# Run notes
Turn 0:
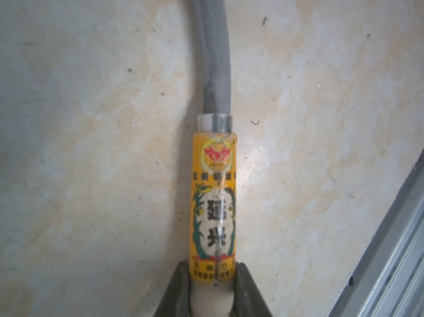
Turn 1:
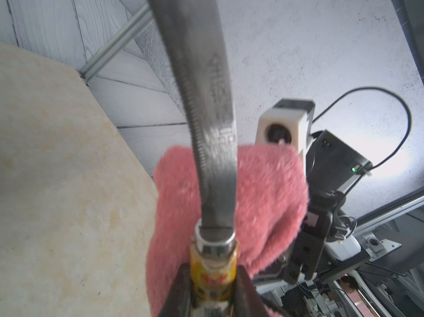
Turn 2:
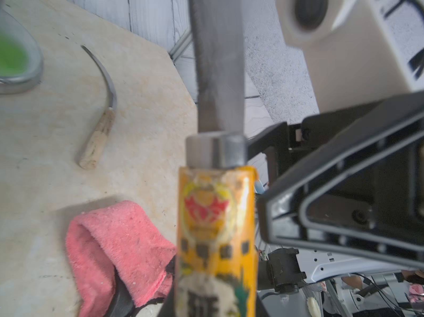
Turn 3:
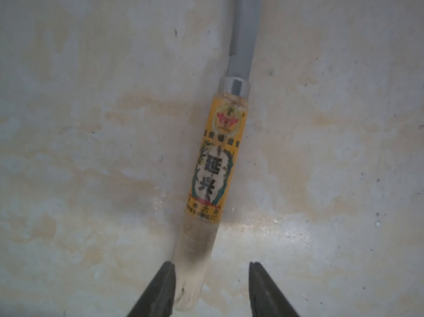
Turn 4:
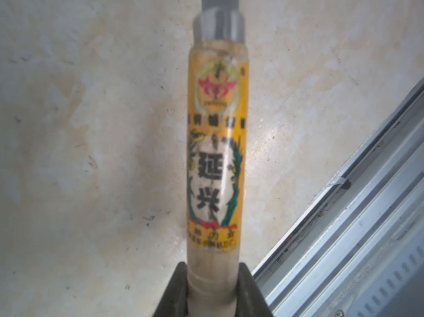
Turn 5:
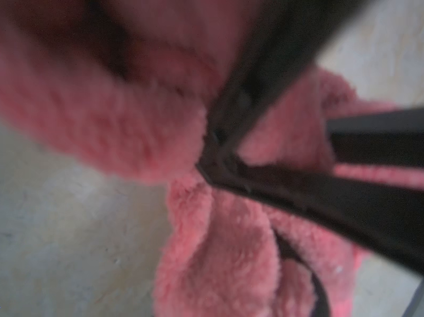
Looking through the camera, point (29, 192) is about 2.7in away.
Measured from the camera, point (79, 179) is 3.0in away.
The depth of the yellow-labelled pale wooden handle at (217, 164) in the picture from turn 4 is 2.3in.
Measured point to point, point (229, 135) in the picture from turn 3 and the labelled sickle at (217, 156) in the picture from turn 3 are 0.5in apart.
